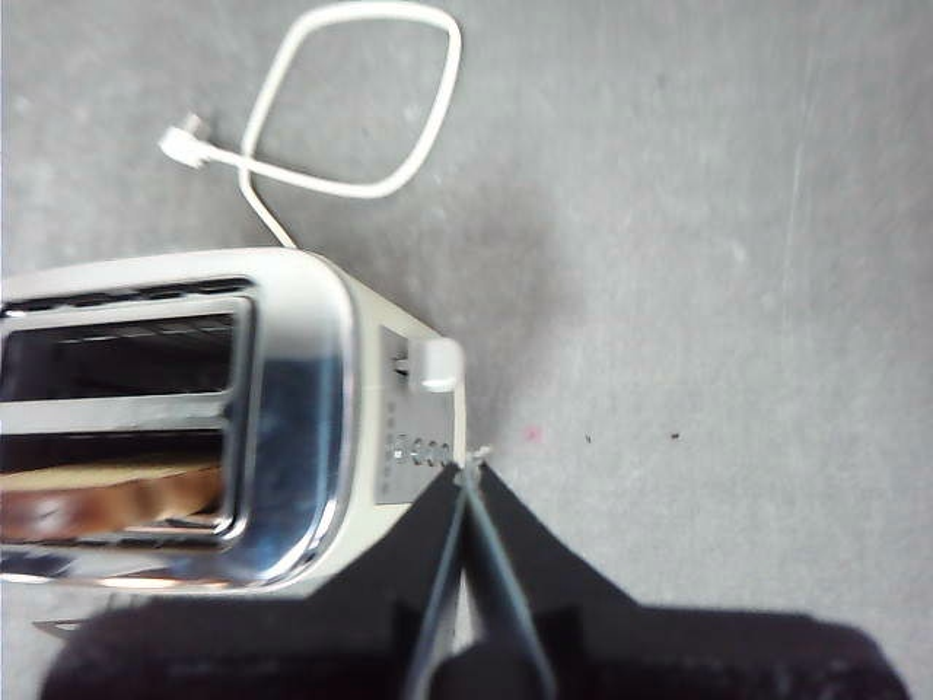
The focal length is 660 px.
Operator: Going 330 mm along the direction the fingers point: short of the toaster still?
Robot: No.
